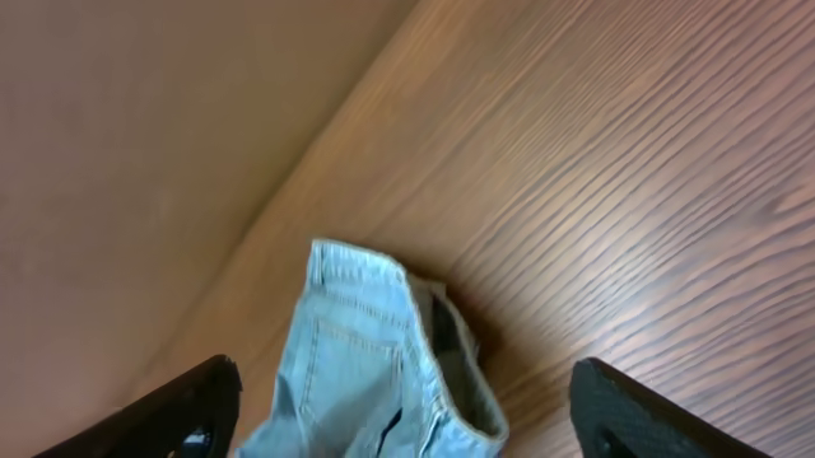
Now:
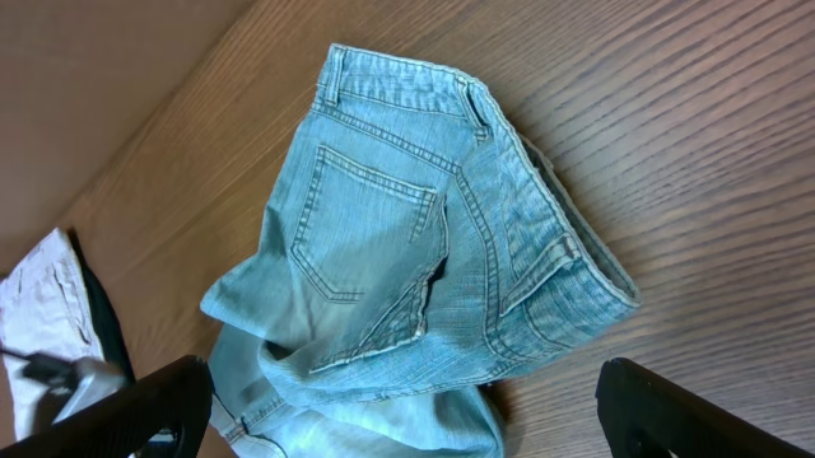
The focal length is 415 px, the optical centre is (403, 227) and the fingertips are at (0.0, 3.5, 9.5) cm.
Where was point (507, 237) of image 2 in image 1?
[422, 391]
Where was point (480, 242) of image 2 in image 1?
[417, 395]
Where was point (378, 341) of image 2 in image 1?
out of view
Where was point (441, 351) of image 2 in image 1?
out of view
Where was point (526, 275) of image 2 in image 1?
[427, 424]
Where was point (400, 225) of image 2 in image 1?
[379, 378]
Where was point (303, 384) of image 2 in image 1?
out of view
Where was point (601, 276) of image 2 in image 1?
[465, 424]
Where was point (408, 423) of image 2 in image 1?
out of view
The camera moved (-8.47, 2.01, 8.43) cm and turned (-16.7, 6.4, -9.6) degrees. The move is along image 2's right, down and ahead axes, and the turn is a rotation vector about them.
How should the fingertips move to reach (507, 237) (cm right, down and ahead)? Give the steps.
Match in image 1: (422, 391)
Lens distortion: small
With the camera's turn undone = (422, 391) rotated by (16.7, -6.4, 9.6) degrees = (360, 260)
Parallax in x = 360 - 507 = -147 px
Pixels from centre = 360 - 403 = -43 px
Depth = (focal length × move right - pixels from centre × move ahead) / parallax = (415 × (-8.47) - (-43) × 8.43) / (-147) = (-3515.05 - (-362.49)) / (-147) = -3152.56 / (-147) = 21.4 cm
Right of the camera = (x - centre x) × depth / focal length = (507 - 403) × 21.4 / 415 = 5.4 cm
Down from the camera = (y - centre y) × depth / focal length = (237 - 227) × 21.4 / 415 = 0.5 cm
From the fingertips = (right, down, depth) - fingertips = (5.4, 0.5, 21.4) - (0.0, 3.5, 9.5) = (5.4, -3.0, 11.9) cm
Between the fingers? no
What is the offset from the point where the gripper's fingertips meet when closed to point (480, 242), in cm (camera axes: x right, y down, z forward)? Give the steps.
Match in image 1: (417, 395)
Lens distortion: small
With the camera's turn undone = (417, 395) rotated by (16.7, -6.4, 9.6) degrees = (354, 263)
Parallax in x = 354 - 480 = -126 px
Pixels from centre = 354 - 403 = -49 px
Depth = (focal length × move right - pixels from centre × move ahead) / parallax = (415 × (-8.47) - (-49) × 8.43) / (-126) = (-3515.05 - (-413.07)) / (-126) = -3101.98 / (-126) = 24.6 cm
Right of the camera = (x - centre x) × depth / focal length = (480 - 403) × 24.6 / 415 = 4.6 cm
Down from the camera = (y - centre y) × depth / focal length = (242 - 227) × 24.6 / 415 = 0.9 cm
From the fingertips = (right, down, depth) - fingertips = (4.6, 0.9, 24.6) - (0.0, 3.5, 9.5) = (4.6, -2.6, 15.1) cm
Between the fingers? no
